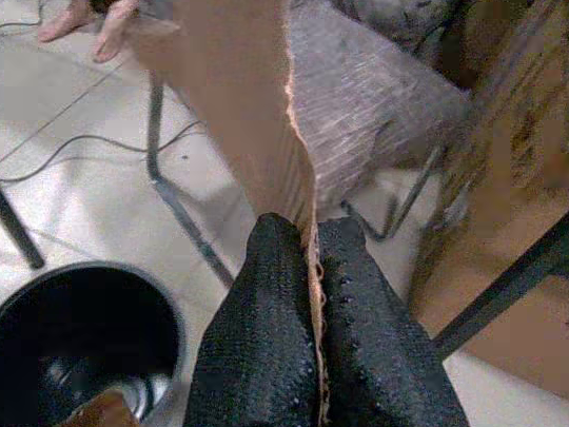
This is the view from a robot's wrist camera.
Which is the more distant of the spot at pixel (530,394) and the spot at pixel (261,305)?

The spot at pixel (530,394).

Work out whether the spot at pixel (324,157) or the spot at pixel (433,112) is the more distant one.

The spot at pixel (433,112).

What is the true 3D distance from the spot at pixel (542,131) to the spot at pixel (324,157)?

0.328 metres.

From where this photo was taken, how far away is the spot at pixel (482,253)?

0.674 metres.

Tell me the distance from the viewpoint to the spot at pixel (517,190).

0.618 metres.

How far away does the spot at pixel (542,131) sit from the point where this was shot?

0.619 metres.

